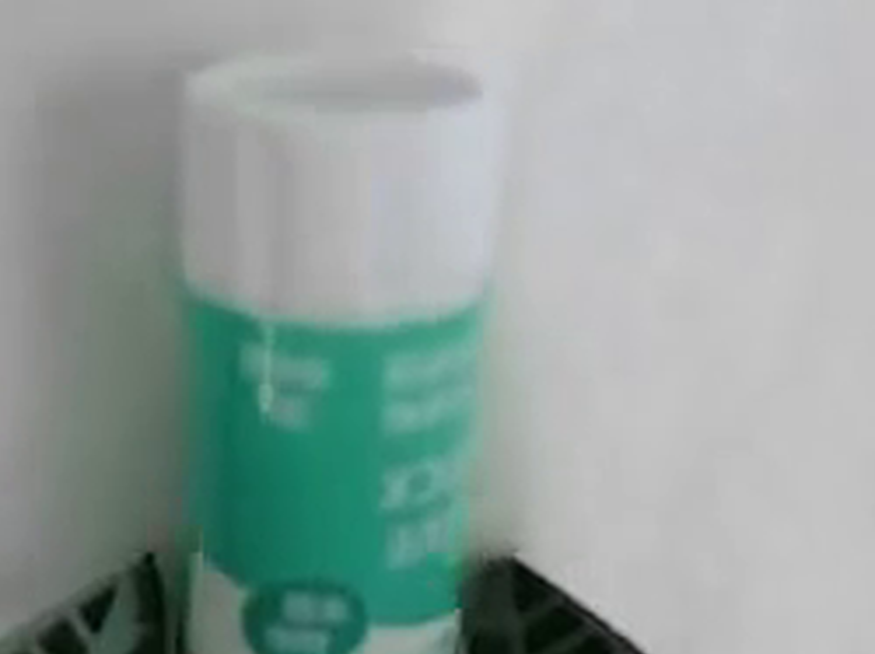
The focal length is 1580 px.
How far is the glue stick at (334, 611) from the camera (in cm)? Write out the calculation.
Physical span: about 2.1 cm
Edge pixels: (183, 610), (459, 613)
Apparent span = sqrt((459 - 183)^2 + (613 - 610)^2) = 276 px
Depth = focal length * physical span / apparent span = 1580 * 2.1 / 276 = 12.0 cm
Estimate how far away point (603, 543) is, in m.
0.14
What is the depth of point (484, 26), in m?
0.12
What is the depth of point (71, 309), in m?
0.13
